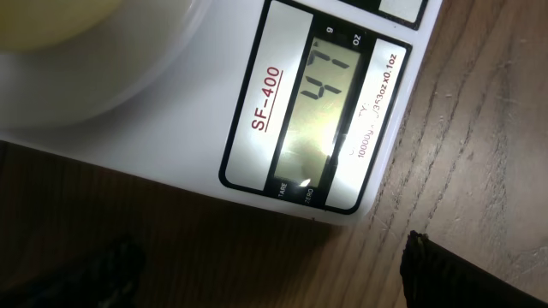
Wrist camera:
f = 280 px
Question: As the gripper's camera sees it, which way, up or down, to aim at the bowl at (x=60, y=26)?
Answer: Up

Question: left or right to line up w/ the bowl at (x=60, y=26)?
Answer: Left

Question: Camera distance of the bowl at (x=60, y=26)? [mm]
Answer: 77 mm

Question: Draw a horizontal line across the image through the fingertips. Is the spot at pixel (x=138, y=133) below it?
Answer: No

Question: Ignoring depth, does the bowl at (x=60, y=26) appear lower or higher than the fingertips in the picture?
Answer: Higher

